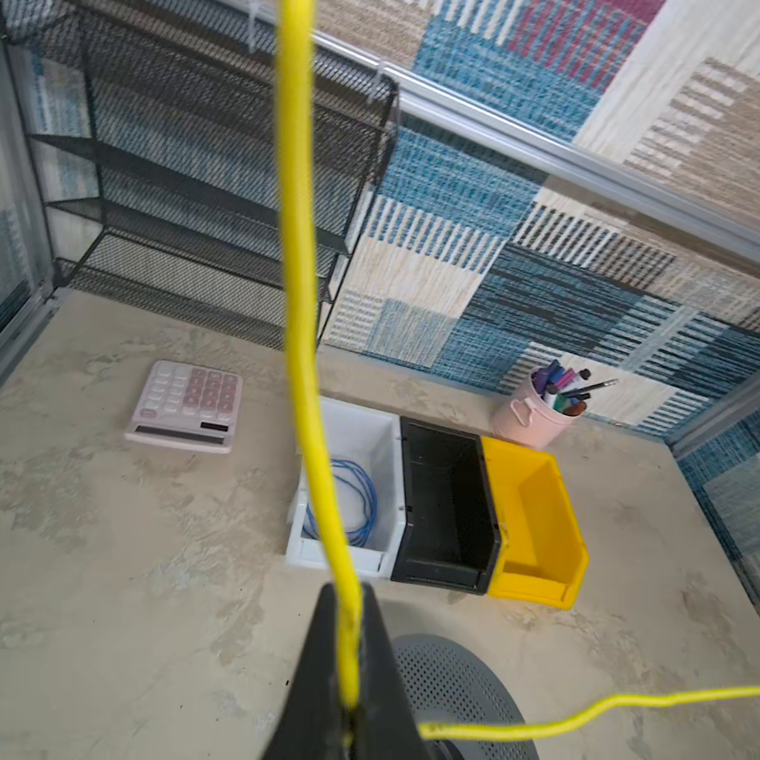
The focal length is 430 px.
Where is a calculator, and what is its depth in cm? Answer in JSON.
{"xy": [187, 407], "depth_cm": 53.6}
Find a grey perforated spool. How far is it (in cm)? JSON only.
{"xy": [453, 687], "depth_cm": 39.3}
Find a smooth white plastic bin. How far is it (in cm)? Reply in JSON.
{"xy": [360, 431], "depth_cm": 56.8}
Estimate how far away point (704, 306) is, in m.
0.68
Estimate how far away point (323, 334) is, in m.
0.73
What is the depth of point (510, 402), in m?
0.68
